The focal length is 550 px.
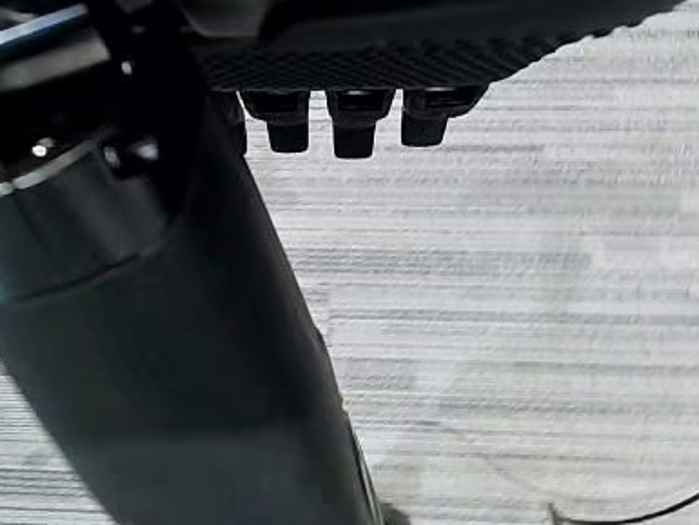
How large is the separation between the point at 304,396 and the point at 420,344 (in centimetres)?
56.4

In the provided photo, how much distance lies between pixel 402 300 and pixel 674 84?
0.412 metres

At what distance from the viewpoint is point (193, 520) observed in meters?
0.075

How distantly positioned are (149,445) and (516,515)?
62.5 centimetres

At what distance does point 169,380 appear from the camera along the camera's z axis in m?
0.063

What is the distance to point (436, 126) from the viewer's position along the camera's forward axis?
0.461 feet

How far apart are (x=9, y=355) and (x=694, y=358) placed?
0.706 meters

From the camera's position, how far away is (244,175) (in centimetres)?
6.8

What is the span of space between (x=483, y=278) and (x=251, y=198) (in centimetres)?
59.6

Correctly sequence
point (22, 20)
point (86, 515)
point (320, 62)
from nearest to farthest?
point (22, 20), point (320, 62), point (86, 515)

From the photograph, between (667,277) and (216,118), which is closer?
(216,118)

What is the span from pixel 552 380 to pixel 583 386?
3.3cm

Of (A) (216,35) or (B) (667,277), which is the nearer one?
(A) (216,35)

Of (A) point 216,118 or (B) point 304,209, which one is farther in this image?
(B) point 304,209

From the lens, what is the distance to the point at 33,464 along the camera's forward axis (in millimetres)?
608

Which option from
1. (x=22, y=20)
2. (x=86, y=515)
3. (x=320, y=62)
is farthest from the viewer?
(x=86, y=515)

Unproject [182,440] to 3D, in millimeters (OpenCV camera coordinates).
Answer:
(-21, 22, 68)

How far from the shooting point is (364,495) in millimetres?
98

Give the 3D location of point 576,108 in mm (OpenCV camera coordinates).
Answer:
(270, -185, 667)

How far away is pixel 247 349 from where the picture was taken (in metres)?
0.068

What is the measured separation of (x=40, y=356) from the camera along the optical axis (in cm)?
5.8

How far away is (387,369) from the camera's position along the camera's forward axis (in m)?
0.627

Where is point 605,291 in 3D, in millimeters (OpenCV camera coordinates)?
(288, 32, 635)
